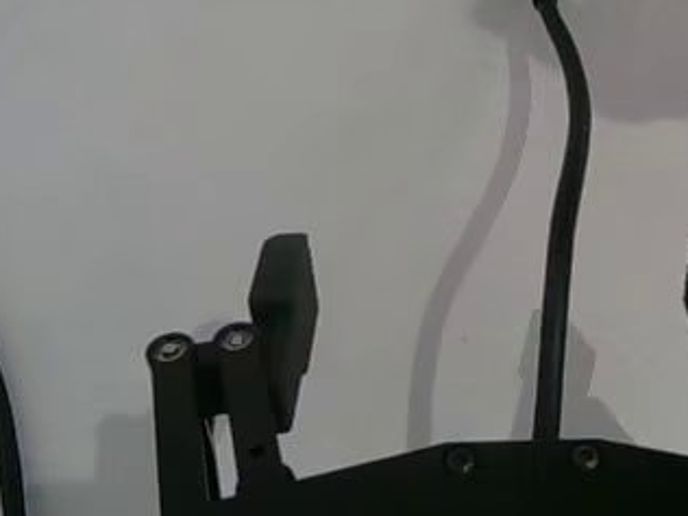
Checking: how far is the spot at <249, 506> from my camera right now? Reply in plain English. Relative to the camera, the spot at <249, 506> sits at a depth of 11.2 centimeters.
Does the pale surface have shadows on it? Yes, it does.
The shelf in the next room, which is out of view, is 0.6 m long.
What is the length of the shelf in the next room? The shelf in the next room is 0.6 m long.
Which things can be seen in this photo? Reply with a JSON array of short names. ["black gripper", "black cable", "pale surface", "shadows"]
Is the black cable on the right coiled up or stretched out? Stretched out, with a slight curve.
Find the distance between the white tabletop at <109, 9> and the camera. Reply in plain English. The image puts the white tabletop at <109, 9> at a depth of 26.1 centimeters.
